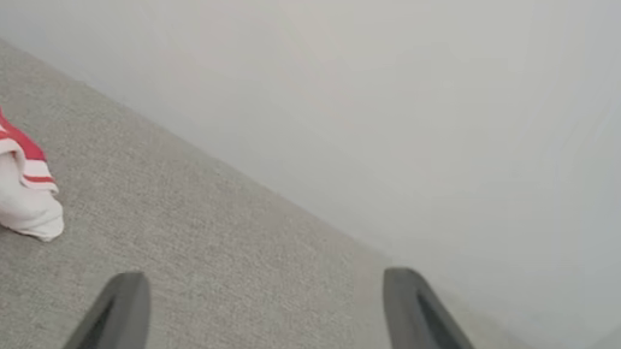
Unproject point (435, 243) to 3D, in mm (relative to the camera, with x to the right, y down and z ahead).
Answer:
(140, 79, 674)

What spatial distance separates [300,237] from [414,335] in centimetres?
29.5

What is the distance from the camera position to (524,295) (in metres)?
0.722

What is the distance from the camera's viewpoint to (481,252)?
68.3 cm

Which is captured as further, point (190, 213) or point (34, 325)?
point (190, 213)

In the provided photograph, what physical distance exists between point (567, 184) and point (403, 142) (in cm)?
18.8

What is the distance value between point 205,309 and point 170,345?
3.2 cm

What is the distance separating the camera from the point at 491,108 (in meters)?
0.584

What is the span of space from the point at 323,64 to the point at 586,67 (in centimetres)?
24.7

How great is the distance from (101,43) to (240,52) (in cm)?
12.3

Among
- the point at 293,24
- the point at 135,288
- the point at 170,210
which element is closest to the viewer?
the point at 135,288

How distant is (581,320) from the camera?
74.9 cm

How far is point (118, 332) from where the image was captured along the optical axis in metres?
0.086

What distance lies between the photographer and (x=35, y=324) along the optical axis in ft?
0.716

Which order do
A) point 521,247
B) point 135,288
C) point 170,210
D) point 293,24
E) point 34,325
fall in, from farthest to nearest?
point 521,247 > point 293,24 > point 170,210 > point 34,325 > point 135,288

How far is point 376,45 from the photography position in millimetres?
538

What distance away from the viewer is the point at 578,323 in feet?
2.464

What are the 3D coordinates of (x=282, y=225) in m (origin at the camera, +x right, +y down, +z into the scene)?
(-0.018, 0.033, 0.374)

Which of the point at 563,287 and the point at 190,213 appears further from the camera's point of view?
the point at 563,287

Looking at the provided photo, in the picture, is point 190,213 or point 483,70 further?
point 483,70

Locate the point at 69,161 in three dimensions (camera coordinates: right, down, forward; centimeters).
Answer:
(-12.7, -0.6, 30.2)

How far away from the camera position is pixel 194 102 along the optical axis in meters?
0.554

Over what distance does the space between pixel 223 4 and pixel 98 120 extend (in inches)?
7.94
